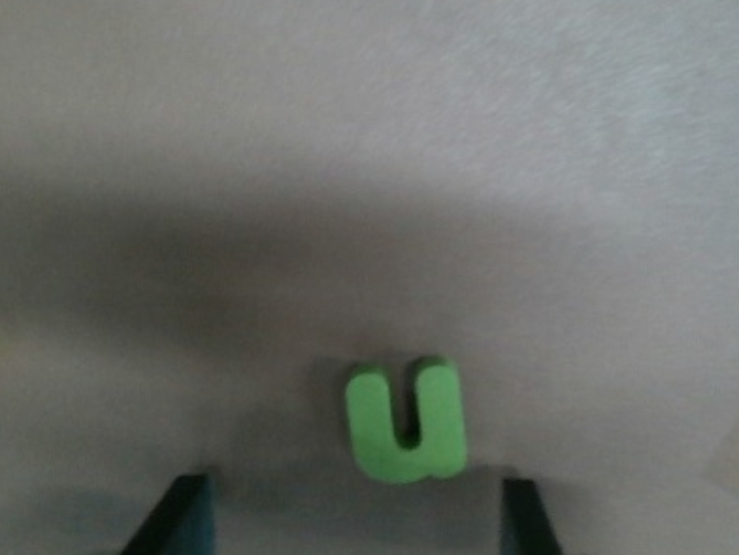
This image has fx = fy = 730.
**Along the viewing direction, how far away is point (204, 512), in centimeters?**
Estimated at 15.5 cm.

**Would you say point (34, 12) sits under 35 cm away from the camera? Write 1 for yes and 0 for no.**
1

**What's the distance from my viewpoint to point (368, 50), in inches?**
Looks like 5.8 in.

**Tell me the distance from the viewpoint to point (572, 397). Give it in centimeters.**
Depth: 15.5 cm.

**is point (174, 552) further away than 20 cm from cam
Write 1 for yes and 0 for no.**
0

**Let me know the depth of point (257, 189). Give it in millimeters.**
Around 153 mm.

